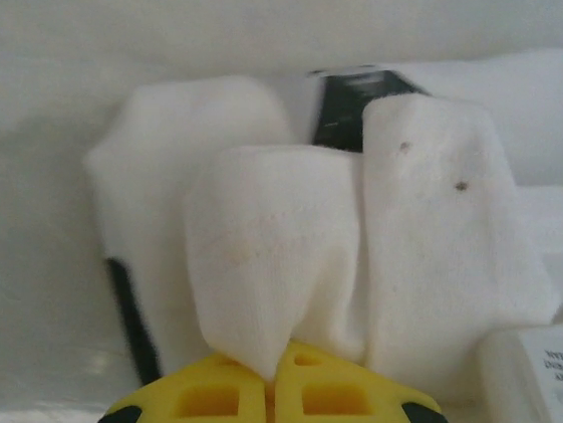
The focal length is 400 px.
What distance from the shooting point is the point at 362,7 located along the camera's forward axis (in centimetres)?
15.1

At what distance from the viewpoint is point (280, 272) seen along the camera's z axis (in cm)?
7.4

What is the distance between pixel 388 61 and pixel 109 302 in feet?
0.449

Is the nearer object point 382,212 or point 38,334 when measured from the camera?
point 382,212

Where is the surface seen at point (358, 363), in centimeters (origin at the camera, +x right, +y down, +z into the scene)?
(1.6, 3.2, 8.3)

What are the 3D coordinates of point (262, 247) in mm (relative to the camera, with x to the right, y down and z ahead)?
(-4, 7, 73)

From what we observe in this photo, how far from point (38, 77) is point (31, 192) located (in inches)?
1.19

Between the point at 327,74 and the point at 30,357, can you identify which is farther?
the point at 327,74

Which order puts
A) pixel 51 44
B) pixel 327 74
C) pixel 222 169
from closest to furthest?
pixel 222 169, pixel 51 44, pixel 327 74

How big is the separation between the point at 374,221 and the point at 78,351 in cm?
9.2

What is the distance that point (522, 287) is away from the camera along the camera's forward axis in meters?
0.087

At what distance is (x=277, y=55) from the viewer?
13.5 cm

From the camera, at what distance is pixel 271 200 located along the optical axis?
0.251 ft

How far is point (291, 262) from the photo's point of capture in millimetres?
75

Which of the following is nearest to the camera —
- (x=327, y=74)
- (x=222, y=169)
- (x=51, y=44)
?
(x=222, y=169)

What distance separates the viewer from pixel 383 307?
0.083 meters

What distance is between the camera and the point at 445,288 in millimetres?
85

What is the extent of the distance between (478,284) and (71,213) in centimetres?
10.5

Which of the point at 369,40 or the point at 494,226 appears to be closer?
the point at 494,226

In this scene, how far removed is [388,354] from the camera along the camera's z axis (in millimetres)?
83

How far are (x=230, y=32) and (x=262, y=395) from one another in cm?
10.7

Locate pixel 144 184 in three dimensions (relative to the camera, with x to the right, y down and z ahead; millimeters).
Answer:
(-36, -7, 101)

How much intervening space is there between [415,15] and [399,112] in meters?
0.097
